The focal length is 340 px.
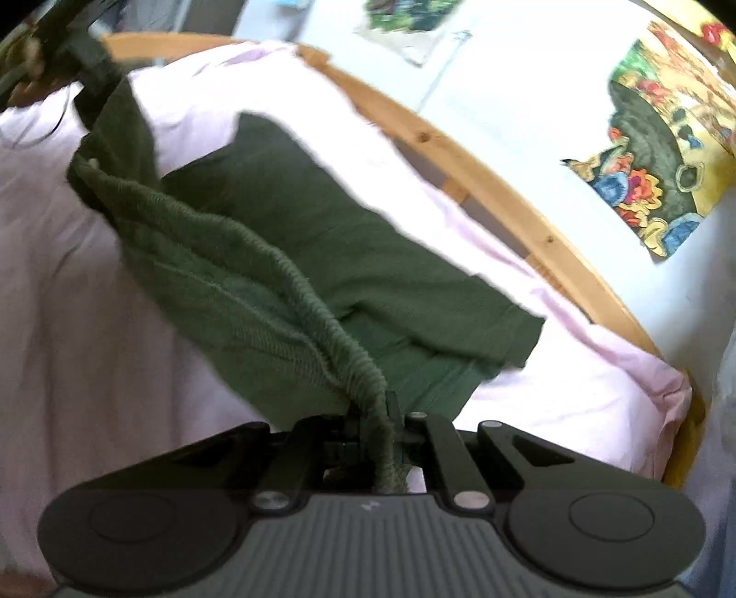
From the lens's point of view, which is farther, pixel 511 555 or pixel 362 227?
pixel 362 227

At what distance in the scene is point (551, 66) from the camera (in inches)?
16.03

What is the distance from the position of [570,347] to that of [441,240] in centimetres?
27.8

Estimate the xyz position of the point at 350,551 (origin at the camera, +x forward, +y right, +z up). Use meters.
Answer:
(0.043, -0.003, -0.035)

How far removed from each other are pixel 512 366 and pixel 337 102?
0.55 m

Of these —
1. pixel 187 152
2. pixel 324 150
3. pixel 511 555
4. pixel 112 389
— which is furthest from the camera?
pixel 324 150

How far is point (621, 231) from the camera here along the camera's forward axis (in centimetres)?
47.1

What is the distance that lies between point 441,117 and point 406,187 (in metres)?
0.18

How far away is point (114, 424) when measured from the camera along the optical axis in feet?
0.86

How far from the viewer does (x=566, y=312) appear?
1.531 feet

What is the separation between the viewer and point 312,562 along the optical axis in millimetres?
40

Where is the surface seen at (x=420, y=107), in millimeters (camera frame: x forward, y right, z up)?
(597, 96, 438)

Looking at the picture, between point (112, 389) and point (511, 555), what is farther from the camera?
point (112, 389)

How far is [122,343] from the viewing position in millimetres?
294

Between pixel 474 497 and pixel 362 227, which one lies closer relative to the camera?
pixel 474 497

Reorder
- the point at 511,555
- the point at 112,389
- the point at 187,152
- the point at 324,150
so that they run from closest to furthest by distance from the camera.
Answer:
the point at 511,555 → the point at 112,389 → the point at 187,152 → the point at 324,150

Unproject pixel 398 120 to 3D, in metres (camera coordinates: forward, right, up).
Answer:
(0.584, 0.049, 0.391)

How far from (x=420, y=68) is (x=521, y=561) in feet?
2.48

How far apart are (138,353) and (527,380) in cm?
44.7

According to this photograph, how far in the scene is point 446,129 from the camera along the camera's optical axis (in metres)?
0.59

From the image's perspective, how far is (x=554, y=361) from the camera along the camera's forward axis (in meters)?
0.39

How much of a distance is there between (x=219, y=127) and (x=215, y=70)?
0.15m

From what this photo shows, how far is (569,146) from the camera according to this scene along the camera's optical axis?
0.47m
